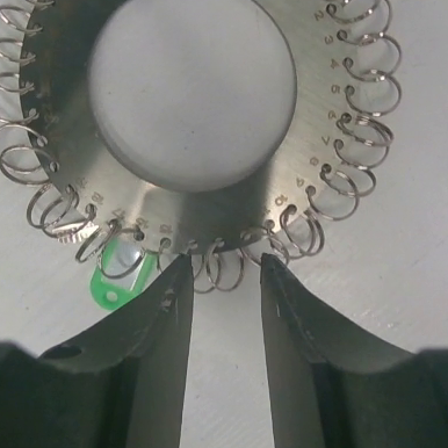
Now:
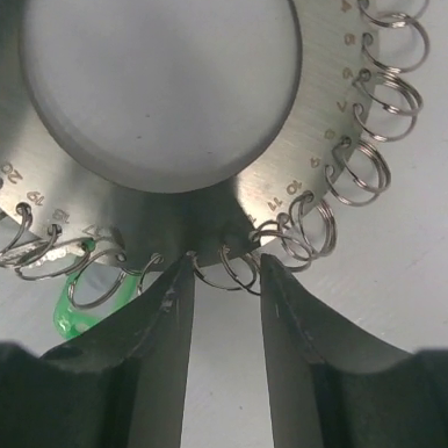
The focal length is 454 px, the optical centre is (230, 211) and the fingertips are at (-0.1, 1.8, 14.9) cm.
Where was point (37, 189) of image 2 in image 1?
[83, 175]
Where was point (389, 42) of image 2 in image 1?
[368, 92]
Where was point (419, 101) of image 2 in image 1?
[391, 136]
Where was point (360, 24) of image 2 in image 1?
[344, 79]
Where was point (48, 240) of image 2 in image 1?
[87, 218]
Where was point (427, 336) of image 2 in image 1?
[434, 332]
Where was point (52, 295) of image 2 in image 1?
[89, 266]
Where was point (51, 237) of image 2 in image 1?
[89, 215]
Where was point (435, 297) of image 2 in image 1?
[438, 296]
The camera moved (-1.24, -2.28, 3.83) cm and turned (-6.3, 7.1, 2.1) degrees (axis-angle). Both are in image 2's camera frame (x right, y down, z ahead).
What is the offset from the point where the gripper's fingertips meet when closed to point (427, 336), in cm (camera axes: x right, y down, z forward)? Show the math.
Same point in image 1: (434, 332)
Lens distortion: small
Corrected for the turn = (434, 332) rotated by (6.3, -7.1, -2.1) degrees = (369, 270)
Disparity in y = 270 - 336 = -66 px
Pixels from centre = 270 - 211 = 59 px
Depth = (focal length * move down - pixels from centre * move ahead) / disparity = (454 * (-2.28) - 59 * 3.83) / (-66) = (-1035.12 - 225.97) / (-66) = -1261.09 / (-66) = 19.1 cm
Right of the camera = (x - centre x) * depth / focal length = (427 - 230) * 19.1 / 454 = 8.3 cm
Down from the camera = (y - centre y) * depth / focal length = (336 - 211) * 19.1 / 454 = 5.3 cm
From the fingertips = (right, down, depth) - fingertips = (8.3, 5.3, 19.1) - (-0.1, 1.8, 14.9) = (8.4, 3.5, 4.2) cm
If I closed now, would that point be between the fingertips? no
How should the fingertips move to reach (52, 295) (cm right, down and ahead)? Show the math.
Same point in image 1: (89, 266)
Lens distortion: small
Corrected for the turn = (89, 266) rotated by (6.3, -7.1, -2.1) degrees = (27, 224)
Disparity in y = 224 - 295 = -71 px
Pixels from centre = 224 - 211 = 13 px
Depth = (focal length * move down - pixels from centre * move ahead) / disparity = (454 * (-2.28) - 13 * 3.83) / (-71) = (-1035.12 - 49.79) / (-71) = -1084.91 / (-71) = 15.3 cm
Right of the camera = (x - centre x) * depth / focal length = (52 - 230) * 15.3 / 454 = -6.0 cm
Down from the camera = (y - centre y) * depth / focal length = (295 - 211) * 15.3 / 454 = 2.8 cm
From the fingertips = (right, down, depth) - fingertips = (-6.0, 2.8, 15.3) - (-0.1, 1.8, 14.9) = (-5.9, 1.0, 0.4) cm
If I closed now, would that point be between the fingertips? no
